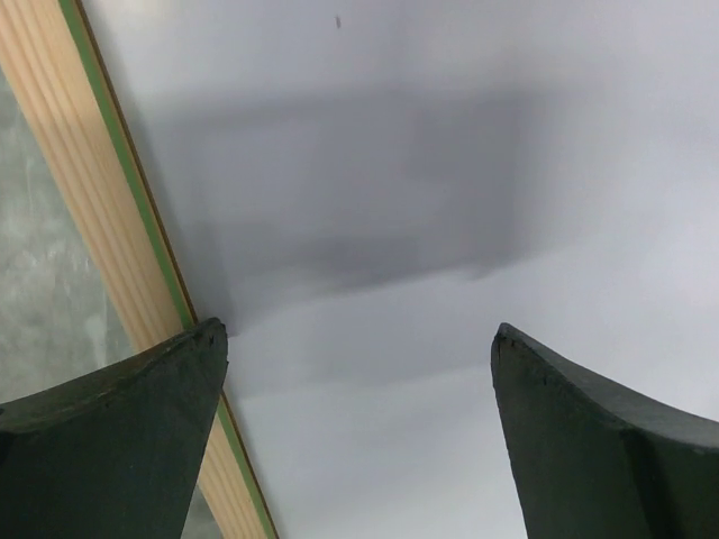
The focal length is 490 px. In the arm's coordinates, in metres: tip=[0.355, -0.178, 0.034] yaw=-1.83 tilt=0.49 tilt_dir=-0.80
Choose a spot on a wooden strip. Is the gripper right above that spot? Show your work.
Wooden strip: pixel (23, 23)
Where the gripper would land: (346, 304)
Error right in the image ≈ -0.072 m
Error up in the image ≈ 0.083 m
Image right, in the arm's axes = (cos(yaw), sin(yaw)) = (cos(-1.83), sin(-1.83)) = (-0.256, -0.967)
Image up, in the arm's axes = (-sin(yaw), cos(yaw)) = (0.967, -0.256)
Move = error right × image right + error up × image up = -0.072 × (-0.256, -0.967) + 0.083 × (0.967, -0.256) = (0.099, 0.048) m
New position = tip + move = (0.355, -0.178) + (0.099, 0.048) = (0.454, -0.130) m
Length of the move = √(0.099² + 0.048²) = 0.110 m
Lined up (within 0.02 m)? 0.110 ≥ 0.02, so no
